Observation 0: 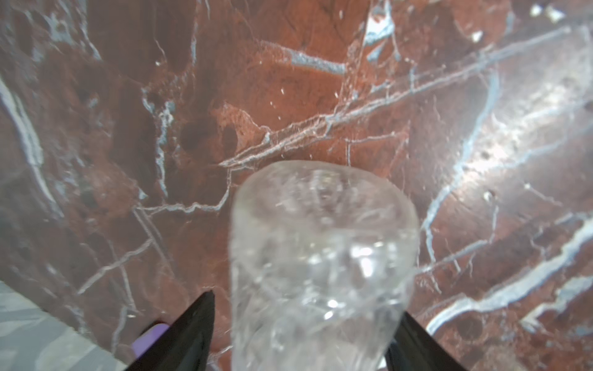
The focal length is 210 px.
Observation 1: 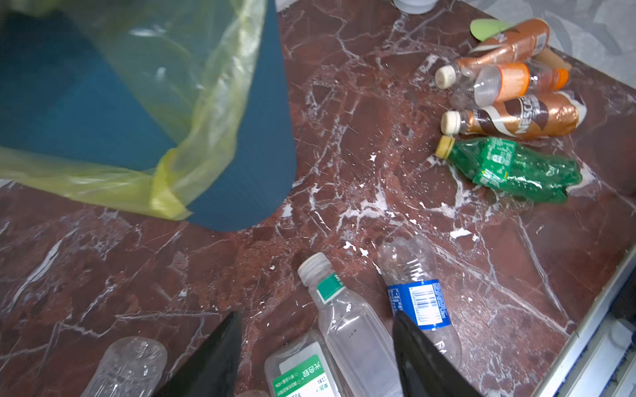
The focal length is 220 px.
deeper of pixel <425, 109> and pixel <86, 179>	Pixel <425, 109>
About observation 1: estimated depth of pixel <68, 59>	3.4 in
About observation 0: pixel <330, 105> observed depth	3.5 in
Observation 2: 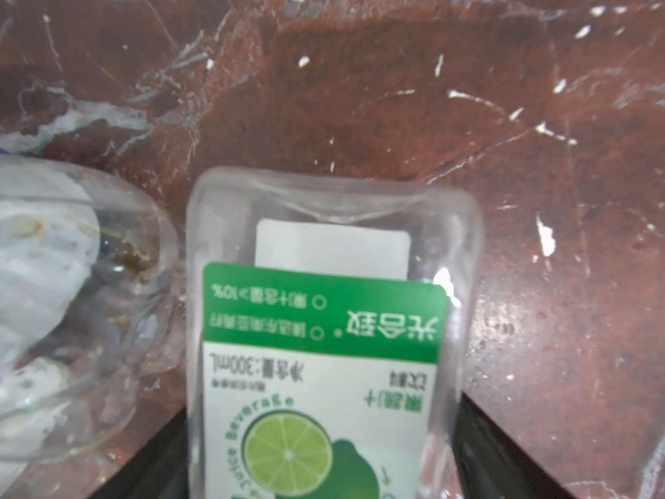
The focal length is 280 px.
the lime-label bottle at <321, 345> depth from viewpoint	2.3 in
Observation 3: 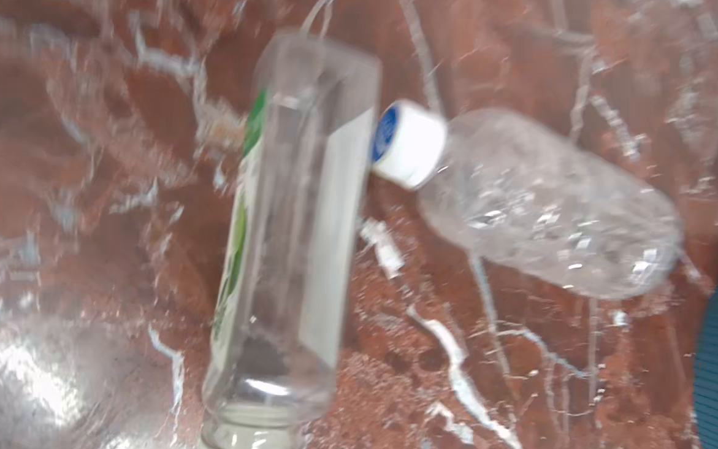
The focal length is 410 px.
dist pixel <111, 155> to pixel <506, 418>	9.8 in
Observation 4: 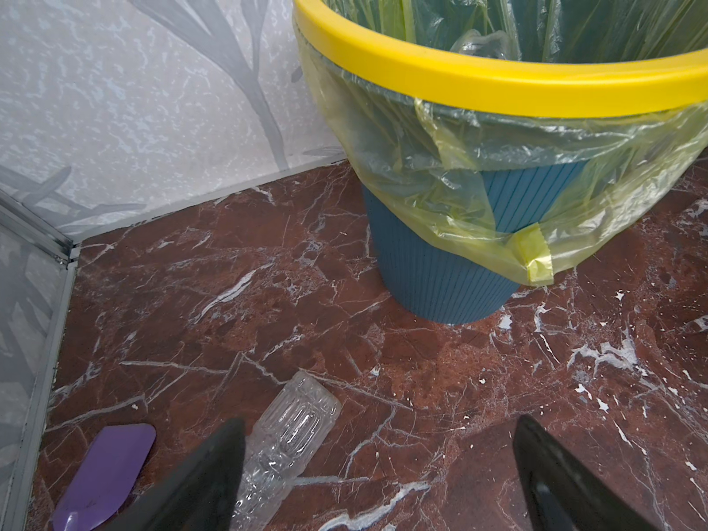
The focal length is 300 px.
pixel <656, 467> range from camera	10.5 in
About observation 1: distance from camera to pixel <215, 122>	4.5 in
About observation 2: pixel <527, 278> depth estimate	3.8 in
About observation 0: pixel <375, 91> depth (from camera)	3.3 in
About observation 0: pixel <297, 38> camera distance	3.3 in
